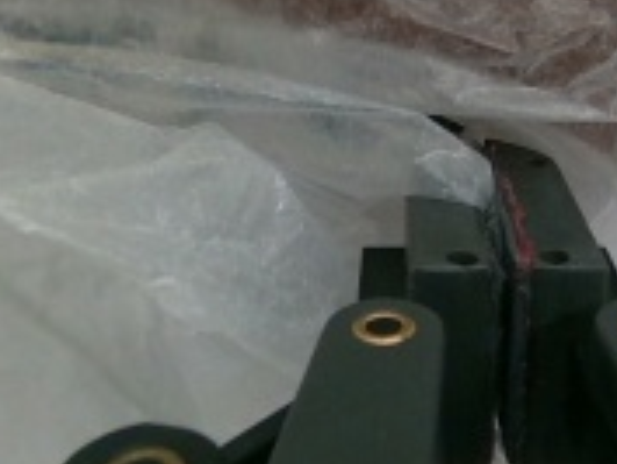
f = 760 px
Q: What's the camera's distance to the bag at <12, 270>, in centimeters?
A: 14.9 cm.
Q: Which is nearest the camera out of the spot at pixel <545, 43> and the spot at pixel <357, 402>?
A: The spot at pixel <357, 402>.
Q: Quick one: depth of the spot at pixel <196, 280>, in centimeters?
A: 14.3 cm.
Q: From where the camera stands, is the spot at pixel <542, 242> or the spot at pixel <371, 50> closer?
A: The spot at pixel <542, 242>.
Q: distance from camera to the spot at pixel <224, 43>, in centimeters?
A: 15.8 cm.
Q: Distance of the spot at pixel <475, 95> from the lens, in centimeters?
A: 14.8 cm.
Q: how far apart the bag at <12, 270> and the spot at pixel <224, 43>
(in centimeters)
A: 6.0 cm.
Q: Work out how far the spot at pixel <196, 280> is from the spot at pixel <357, 402>. (in centimeters)
A: 8.2 cm.
